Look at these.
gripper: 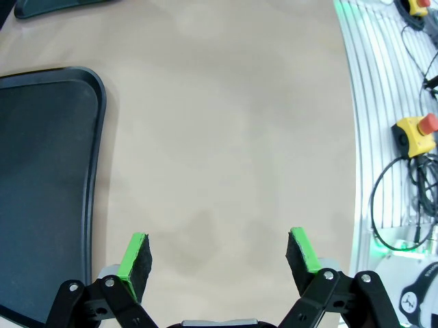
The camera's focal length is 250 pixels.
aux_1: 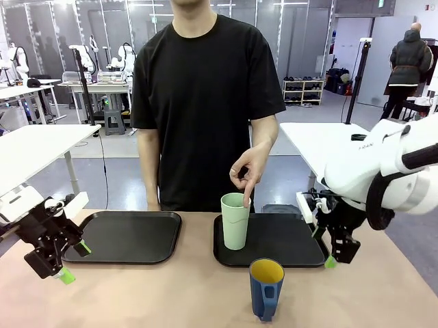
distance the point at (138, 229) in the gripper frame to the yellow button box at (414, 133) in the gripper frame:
51.5cm
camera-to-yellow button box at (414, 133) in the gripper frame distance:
38.3cm
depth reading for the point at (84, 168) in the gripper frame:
25.3cm
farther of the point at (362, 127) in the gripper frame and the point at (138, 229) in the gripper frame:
The point at (362, 127) in the gripper frame
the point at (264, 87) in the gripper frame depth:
28.5cm
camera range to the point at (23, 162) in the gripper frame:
24.7cm
